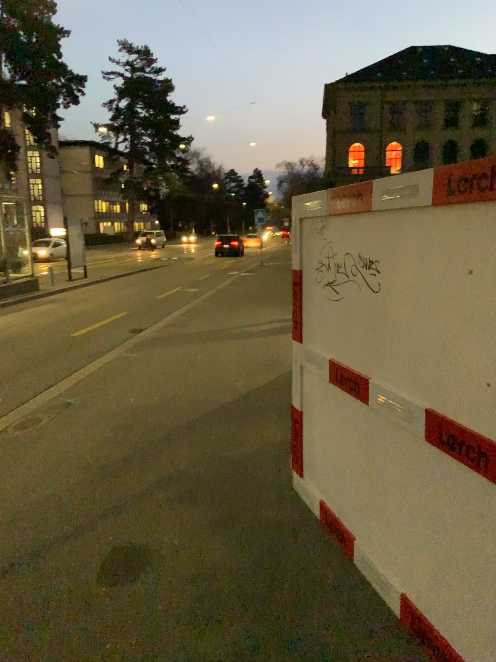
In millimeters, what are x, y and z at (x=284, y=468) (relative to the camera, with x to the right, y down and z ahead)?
(301, 1166, 4434)

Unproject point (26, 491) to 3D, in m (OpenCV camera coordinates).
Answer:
(-1.64, 1.24, 4.07)

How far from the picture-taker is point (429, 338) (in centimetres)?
235

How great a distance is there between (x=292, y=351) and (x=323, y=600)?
5.47 ft

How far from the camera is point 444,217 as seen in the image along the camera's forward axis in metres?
2.18

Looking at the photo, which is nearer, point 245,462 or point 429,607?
point 429,607

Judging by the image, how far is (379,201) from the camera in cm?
264

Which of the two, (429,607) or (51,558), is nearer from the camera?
(429,607)

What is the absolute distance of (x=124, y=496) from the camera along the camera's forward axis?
3.98 m

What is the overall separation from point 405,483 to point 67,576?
1.94 metres

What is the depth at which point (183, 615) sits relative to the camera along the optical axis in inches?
109

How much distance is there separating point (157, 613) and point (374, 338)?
1.77 meters

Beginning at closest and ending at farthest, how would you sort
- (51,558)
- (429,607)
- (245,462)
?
1. (429,607)
2. (51,558)
3. (245,462)

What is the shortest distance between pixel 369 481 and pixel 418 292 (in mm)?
1136

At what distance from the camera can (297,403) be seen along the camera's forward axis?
4.00 m

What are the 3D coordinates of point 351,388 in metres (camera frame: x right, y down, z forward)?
(0.59, 0.36, 3.10)

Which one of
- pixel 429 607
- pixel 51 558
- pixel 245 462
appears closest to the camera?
pixel 429 607

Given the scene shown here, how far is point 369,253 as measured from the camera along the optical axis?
280 centimetres

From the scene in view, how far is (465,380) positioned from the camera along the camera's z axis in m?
2.14

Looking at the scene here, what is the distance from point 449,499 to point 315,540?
1.36m

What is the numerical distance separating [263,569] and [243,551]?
0.71 ft

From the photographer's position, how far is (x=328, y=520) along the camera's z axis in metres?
3.46
